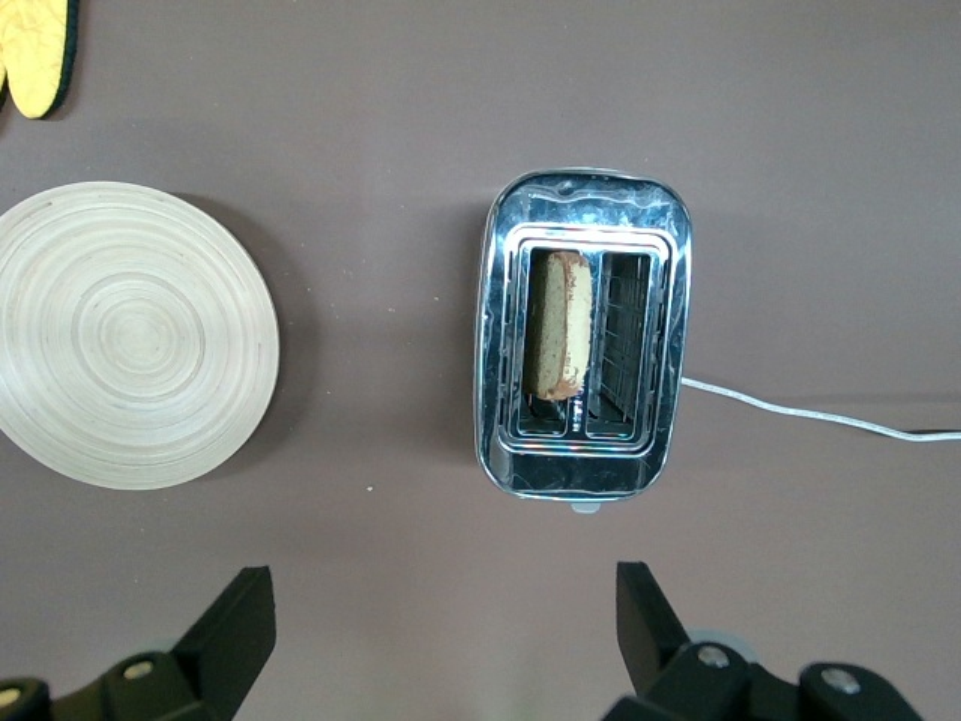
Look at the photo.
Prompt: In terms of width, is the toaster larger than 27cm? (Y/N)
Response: N

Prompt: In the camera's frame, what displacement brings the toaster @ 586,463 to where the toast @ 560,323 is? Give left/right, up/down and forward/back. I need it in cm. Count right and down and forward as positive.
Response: [-2.6, -10.3, -4.8]

